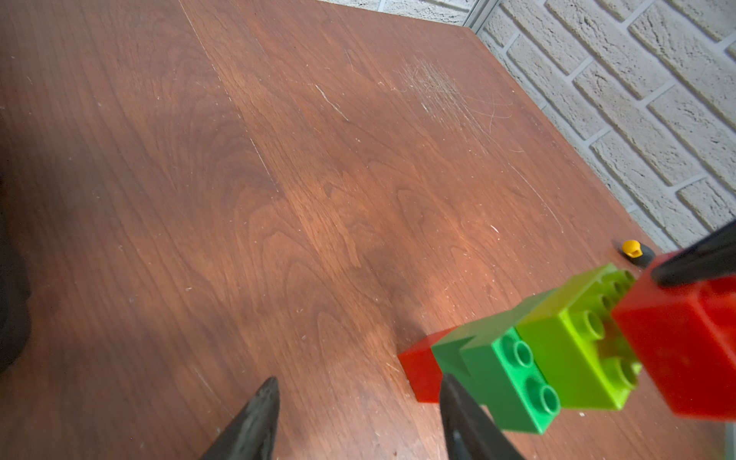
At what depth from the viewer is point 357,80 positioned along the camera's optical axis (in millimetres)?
314

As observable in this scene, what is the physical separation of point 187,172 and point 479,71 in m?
0.524

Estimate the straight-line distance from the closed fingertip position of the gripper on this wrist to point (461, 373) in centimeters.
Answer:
5.7

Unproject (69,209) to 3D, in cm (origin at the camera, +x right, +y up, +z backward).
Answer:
(-16.6, 1.5, -14.6)

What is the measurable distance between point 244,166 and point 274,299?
0.102m

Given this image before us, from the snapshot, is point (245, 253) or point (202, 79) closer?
point (245, 253)

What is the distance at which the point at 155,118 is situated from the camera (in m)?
0.190

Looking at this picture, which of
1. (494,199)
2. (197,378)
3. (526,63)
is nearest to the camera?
(197,378)

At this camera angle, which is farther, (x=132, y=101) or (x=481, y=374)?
(x=132, y=101)

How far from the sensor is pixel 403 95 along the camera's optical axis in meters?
0.339

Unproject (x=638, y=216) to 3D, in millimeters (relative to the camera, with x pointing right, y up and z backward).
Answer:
(538, 38, -502)

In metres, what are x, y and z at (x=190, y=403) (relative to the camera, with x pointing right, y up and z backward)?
(-0.087, -0.078, -0.130)

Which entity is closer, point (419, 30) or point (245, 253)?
point (245, 253)

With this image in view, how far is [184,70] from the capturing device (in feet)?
0.723

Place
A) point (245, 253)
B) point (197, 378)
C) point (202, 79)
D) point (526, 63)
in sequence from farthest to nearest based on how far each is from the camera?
point (526, 63), point (202, 79), point (245, 253), point (197, 378)

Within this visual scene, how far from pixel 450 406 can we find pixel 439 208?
0.206 m

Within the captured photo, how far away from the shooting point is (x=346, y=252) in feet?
0.663

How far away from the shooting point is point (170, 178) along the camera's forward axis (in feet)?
0.574

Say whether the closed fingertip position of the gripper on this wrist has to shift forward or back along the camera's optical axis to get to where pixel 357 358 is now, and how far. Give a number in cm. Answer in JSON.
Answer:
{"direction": "forward", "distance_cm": 7.5}

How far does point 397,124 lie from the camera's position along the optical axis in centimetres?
30.5

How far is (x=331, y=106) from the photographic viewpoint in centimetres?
27.3

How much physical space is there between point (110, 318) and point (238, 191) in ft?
0.323

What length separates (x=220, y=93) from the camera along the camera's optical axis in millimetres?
224

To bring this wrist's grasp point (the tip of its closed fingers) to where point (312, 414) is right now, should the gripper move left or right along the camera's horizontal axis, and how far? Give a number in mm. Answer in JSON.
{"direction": "left", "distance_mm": 29}

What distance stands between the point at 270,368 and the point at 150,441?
5.7 centimetres

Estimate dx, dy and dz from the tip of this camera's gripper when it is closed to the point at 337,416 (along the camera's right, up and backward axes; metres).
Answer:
(-0.015, -0.048, -0.056)

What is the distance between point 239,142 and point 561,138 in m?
0.580
